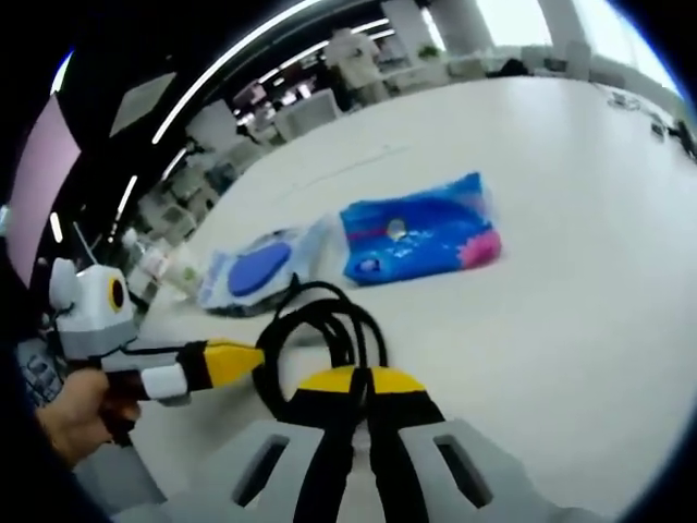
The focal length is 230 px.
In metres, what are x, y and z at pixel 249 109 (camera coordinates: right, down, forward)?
(-1.625, -2.316, 2.565)

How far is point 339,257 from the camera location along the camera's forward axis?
0.750ft

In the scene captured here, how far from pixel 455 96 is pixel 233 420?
80.6 centimetres

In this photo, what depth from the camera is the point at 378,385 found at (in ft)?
0.29

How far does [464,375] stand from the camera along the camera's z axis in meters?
0.11

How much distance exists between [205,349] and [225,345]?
17mm

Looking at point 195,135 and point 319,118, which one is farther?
point 195,135

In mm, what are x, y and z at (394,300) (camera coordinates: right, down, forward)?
(26, 26, 170)

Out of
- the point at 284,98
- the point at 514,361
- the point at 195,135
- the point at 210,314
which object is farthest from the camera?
the point at 195,135

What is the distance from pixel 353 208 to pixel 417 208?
0.181 feet

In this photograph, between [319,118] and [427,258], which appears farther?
[319,118]

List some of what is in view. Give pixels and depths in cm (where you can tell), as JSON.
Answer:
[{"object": "cable", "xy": [321, 327]}, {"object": "wipes pack", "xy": [259, 270], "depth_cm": 25.6}, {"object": "blue packet", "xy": [419, 231], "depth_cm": 19.1}]

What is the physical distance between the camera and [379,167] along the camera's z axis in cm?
32.8

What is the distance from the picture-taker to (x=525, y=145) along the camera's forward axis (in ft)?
0.74

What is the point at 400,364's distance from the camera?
5.38 inches

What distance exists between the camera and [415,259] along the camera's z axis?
179 mm

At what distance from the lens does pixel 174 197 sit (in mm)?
3871

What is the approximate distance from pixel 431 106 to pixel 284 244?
521mm
